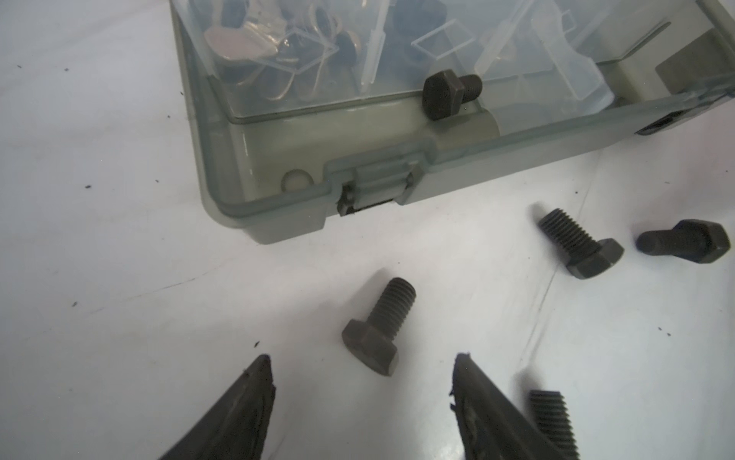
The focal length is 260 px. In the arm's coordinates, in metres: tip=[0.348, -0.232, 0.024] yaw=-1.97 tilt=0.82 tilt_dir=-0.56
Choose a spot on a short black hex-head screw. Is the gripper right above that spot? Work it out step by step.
Short black hex-head screw: pixel (375, 326)
Where the gripper would land: (354, 364)
Gap right in the image ≈ 0.006 m
Gap up in the image ≈ 0.014 m
Image right, in the arm's axes = (cos(yaw), sin(yaw)) = (cos(-1.97), sin(-1.97)) = (-0.389, -0.921)
Image up, in the arm's axes = (-sin(yaw), cos(yaw)) = (0.921, -0.389)
Move = gap right × image right + gap up × image up = 0.006 × (-0.389, -0.921) + 0.014 × (0.921, -0.389) = (0.011, -0.011) m
Target = tip + move = (0.348, -0.232) + (0.011, -0.011) = (0.359, -0.243) m
Distance to move = √(0.011² + (-0.011)²) = 0.016 m
Lined up (within 0.02 m)? 0.016 < 0.02, so yes
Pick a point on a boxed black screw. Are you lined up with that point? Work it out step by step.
Boxed black screw: pixel (449, 91)
Where the gripper would land: (354, 364)
Gap right in the image ≈ 0.045 m
Gap up in the image ≈ 0.122 m
Image right, in the arm's axes = (cos(yaw), sin(yaw)) = (cos(-1.97), sin(-1.97)) = (-0.389, -0.921)
Image up, in the arm's axes = (-sin(yaw), cos(yaw)) = (0.921, -0.389)
Move = gap right × image right + gap up × image up = 0.045 × (-0.389, -0.921) + 0.122 × (0.921, -0.389) = (0.095, -0.089) m
Target = tip + move = (0.348, -0.232) + (0.095, -0.089) = (0.443, -0.321) m
Distance to move = √(0.095² + (-0.089)²) = 0.130 m
Lined up (within 0.02 m)? 0.130 ≥ 0.02, so no
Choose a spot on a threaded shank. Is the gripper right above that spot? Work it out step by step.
Threaded shank: pixel (552, 422)
Where the gripper would land: (354, 364)
Gap right in the image ≈ 0.080 m
Gap up in the image ≈ -0.020 m
Image right, in the arm's axes = (cos(yaw), sin(yaw)) = (cos(-1.97), sin(-1.97)) = (-0.389, -0.921)
Image up, in the arm's axes = (-sin(yaw), cos(yaw)) = (0.921, -0.389)
Move = gap right × image right + gap up × image up = 0.080 × (-0.389, -0.921) + (-0.020) × (0.921, -0.389) = (-0.050, -0.066) m
Target = tip + move = (0.348, -0.232) + (-0.050, -0.066) = (0.298, -0.298) m
Distance to move = √((-0.050)² + (-0.066)²) = 0.083 m
Lined up (within 0.02 m)? 0.083 ≥ 0.02, so no
